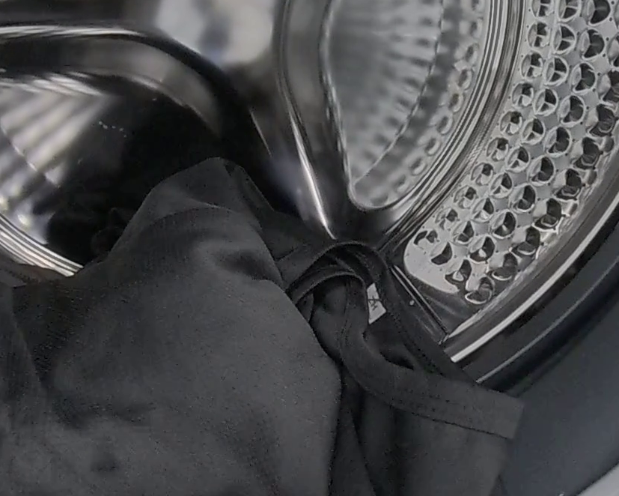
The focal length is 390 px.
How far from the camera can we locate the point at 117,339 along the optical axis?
0.114 meters

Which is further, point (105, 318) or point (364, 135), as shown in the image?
point (364, 135)

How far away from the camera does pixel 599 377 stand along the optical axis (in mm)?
110

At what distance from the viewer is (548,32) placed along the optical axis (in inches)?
10.18

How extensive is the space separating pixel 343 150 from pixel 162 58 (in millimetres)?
157

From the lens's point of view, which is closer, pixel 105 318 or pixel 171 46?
pixel 105 318

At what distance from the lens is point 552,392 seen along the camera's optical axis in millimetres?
121

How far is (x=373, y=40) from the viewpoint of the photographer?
0.959 ft

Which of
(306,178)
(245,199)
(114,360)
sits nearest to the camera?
(114,360)

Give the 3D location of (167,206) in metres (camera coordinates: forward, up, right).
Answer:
(0.166, 0.019, -0.061)

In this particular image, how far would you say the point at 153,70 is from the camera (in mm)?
260

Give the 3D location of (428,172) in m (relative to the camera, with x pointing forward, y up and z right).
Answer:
(0.367, 0.075, 0.113)

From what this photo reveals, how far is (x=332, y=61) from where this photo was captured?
0.282 m

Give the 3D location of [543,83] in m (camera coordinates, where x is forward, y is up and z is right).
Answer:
(0.275, 0.141, 0.183)

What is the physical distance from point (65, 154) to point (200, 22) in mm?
142

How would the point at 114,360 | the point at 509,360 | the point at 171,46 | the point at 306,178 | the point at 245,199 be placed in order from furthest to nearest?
the point at 306,178 → the point at 171,46 → the point at 245,199 → the point at 509,360 → the point at 114,360

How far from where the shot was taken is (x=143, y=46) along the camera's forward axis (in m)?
0.246

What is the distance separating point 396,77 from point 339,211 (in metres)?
0.128

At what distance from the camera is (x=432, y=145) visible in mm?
357

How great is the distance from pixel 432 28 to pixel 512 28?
0.067 meters

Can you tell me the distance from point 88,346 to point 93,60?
8.79 inches

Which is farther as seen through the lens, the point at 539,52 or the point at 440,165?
the point at 440,165

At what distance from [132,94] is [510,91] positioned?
0.300 meters
